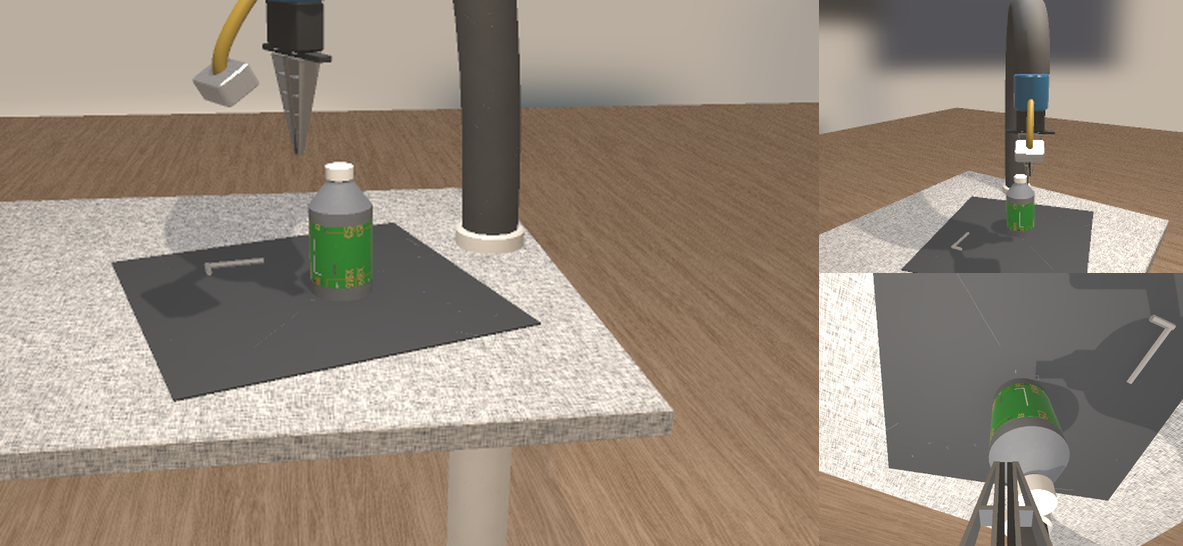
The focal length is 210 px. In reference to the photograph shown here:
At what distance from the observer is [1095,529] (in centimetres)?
41.4

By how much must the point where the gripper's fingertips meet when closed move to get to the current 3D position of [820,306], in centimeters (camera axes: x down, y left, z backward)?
(-12.9, 18.6, -12.3)

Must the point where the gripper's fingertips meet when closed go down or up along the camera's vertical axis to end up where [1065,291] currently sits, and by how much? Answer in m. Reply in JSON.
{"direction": "up", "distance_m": 0.140}

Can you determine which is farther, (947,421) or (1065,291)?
(947,421)

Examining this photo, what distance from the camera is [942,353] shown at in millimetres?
237

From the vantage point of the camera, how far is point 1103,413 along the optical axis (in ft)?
0.905

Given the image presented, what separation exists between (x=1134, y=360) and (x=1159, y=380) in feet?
0.148

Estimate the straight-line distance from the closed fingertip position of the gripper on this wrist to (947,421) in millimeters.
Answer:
206

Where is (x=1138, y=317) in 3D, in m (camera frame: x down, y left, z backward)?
(-0.095, -0.141, -0.217)

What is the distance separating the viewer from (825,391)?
264mm

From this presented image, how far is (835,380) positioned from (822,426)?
8.2cm

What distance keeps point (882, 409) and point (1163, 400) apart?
0.360m

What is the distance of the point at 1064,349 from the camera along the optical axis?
0.234m

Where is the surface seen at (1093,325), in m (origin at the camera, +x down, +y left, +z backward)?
(-0.088, -0.097, -0.221)

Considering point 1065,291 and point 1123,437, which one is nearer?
point 1065,291

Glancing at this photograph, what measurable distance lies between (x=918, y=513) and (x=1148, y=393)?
1618 millimetres

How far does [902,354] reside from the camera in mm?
237

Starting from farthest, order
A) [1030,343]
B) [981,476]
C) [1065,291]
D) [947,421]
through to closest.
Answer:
[981,476] > [947,421] > [1030,343] > [1065,291]

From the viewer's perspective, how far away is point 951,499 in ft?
1.212

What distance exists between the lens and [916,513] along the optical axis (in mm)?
1478

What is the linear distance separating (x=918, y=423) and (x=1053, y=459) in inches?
7.78

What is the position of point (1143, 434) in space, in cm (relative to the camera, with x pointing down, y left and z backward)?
(3.5, -19.8, -29.3)

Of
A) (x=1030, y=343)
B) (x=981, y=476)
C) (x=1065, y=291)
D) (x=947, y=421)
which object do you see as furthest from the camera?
(x=981, y=476)

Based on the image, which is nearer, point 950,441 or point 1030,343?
point 1030,343

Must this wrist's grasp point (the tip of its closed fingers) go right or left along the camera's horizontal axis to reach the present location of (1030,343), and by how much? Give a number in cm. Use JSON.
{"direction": "right", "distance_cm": 3.0}

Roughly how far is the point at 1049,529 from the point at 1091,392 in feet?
0.870

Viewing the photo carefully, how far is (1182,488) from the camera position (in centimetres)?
35.3
